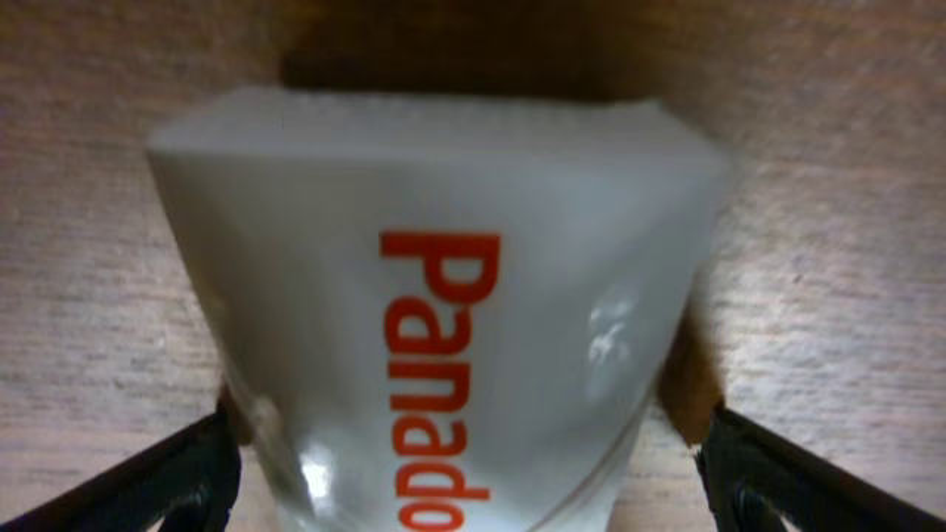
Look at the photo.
In the wrist camera view, aligning the jaws with the box near (x=442, y=296) takes a move of 0.2 centimetres left and 4.8 centimetres up.
Relative to the camera, the box near (x=442, y=296) sits at a depth of 4.8 centimetres.
